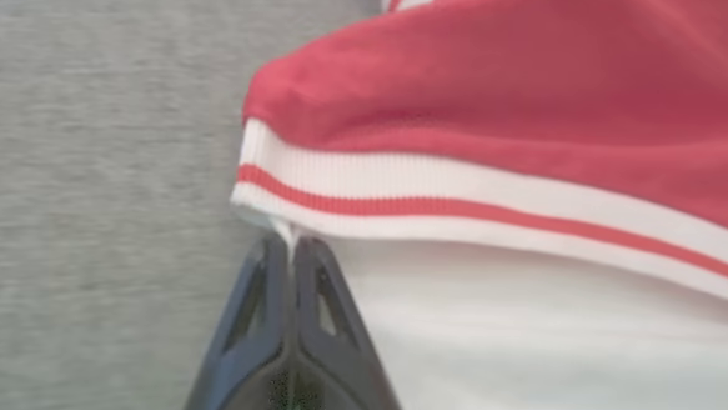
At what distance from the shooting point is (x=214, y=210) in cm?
11.0

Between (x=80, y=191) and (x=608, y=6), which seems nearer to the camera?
(x=80, y=191)

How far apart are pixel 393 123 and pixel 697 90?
0.070 meters

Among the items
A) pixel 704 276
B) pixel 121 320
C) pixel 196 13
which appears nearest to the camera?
pixel 121 320

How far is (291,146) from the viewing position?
114 millimetres

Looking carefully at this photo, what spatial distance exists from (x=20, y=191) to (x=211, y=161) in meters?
0.035

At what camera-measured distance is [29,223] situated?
9.9cm

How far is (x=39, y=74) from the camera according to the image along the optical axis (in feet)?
0.395

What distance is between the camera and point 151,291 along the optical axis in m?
0.098

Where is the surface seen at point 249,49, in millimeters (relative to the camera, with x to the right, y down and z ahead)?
(-26, -36, 139)

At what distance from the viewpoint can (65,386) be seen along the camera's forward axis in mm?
86

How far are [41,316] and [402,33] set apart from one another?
0.271 feet

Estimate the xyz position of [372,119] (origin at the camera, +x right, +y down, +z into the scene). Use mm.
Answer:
(2, -17, 123)

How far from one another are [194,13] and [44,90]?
0.042 metres

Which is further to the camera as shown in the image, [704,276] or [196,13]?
[196,13]

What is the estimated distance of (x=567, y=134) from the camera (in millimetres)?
135

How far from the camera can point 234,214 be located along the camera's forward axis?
10.9 centimetres
